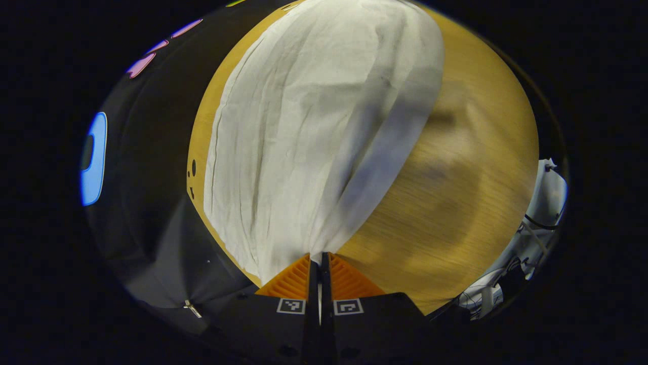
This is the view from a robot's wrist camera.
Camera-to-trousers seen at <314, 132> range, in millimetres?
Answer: 137mm.
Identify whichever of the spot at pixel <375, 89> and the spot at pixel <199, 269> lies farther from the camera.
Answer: The spot at pixel <199, 269>.
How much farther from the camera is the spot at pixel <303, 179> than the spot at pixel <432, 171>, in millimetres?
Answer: 56mm.
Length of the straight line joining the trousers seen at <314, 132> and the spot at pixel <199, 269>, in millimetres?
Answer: 667mm.
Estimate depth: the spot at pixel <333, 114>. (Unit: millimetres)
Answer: 125mm.
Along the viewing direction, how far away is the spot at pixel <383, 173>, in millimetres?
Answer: 109mm.
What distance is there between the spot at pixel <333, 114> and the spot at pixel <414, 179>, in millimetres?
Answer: 88mm.
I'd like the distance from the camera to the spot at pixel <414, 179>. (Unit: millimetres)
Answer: 100mm.
